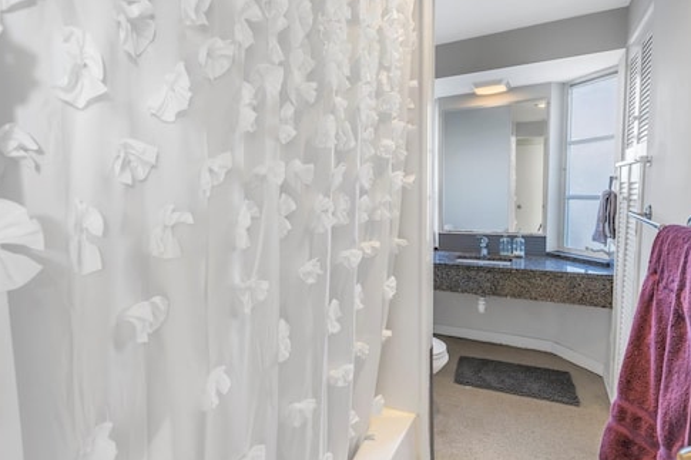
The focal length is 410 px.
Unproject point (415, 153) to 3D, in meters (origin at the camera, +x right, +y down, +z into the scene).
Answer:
(0.27, -0.30, 1.61)

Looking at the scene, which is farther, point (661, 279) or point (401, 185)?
point (401, 185)

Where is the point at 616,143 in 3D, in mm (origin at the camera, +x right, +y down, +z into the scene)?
(1711, -553, 2726)

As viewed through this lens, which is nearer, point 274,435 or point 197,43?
point 197,43

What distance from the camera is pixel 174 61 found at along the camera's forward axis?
2.05ft

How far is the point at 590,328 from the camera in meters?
3.07

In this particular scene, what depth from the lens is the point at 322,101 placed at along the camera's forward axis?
1028 millimetres

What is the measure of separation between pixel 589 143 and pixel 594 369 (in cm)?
164

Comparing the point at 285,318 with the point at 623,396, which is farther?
the point at 623,396

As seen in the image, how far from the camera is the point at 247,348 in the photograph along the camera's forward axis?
2.63 feet

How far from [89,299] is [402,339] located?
133 centimetres

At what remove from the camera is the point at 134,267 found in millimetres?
587

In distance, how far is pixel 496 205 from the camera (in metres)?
3.62

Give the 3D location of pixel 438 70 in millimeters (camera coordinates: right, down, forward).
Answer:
(715, -1250, 3281)

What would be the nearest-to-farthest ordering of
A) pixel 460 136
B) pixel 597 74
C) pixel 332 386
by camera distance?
pixel 332 386 < pixel 597 74 < pixel 460 136

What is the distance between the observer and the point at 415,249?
1.63 m

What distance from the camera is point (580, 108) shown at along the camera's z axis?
3259 mm

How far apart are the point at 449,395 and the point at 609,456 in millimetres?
1490

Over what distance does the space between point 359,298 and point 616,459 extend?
864 mm

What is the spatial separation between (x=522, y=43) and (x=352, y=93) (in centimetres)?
229

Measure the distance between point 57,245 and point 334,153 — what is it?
72 cm

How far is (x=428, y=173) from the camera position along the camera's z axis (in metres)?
1.62

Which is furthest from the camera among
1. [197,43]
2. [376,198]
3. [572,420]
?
[572,420]
